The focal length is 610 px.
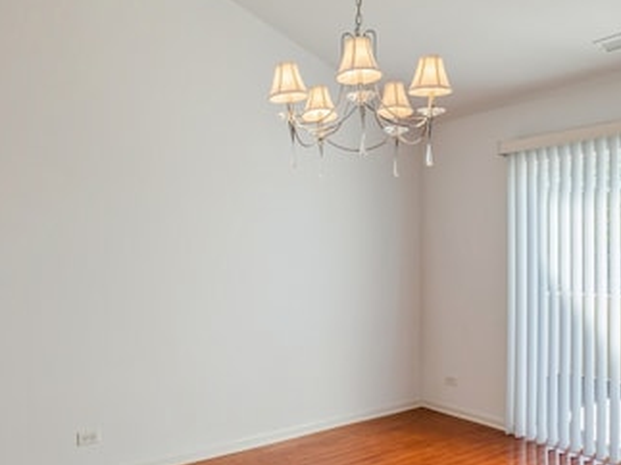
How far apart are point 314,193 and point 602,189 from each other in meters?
2.05

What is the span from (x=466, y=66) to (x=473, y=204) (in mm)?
1207

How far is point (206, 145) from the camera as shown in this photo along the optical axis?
14.1 ft

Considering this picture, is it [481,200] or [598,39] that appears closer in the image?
[598,39]

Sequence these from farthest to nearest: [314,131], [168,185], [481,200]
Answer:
[481,200], [168,185], [314,131]

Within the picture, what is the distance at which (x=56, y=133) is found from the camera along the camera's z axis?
3.65 meters

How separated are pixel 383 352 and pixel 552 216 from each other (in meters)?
1.80

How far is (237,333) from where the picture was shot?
4.45 m

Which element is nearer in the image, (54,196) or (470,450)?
(54,196)

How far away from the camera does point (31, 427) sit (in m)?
3.55

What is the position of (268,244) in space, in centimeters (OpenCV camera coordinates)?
(-32, 9, 461)

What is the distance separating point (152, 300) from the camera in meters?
4.03

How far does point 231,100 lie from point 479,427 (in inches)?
127

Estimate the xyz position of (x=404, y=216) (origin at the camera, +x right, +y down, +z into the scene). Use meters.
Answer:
(0.83, -0.14, 5.48)

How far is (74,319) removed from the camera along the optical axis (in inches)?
146

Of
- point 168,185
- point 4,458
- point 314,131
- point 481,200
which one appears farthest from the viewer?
point 481,200

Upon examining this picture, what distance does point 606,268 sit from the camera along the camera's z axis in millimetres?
4233

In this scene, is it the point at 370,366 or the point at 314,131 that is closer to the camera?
the point at 314,131

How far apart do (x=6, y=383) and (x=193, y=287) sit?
1294mm

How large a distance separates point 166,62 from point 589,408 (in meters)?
3.74

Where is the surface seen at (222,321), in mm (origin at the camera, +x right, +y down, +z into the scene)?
(-637, 639, 4365)

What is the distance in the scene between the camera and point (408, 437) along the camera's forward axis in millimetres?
4747

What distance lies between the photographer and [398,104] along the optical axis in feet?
8.56
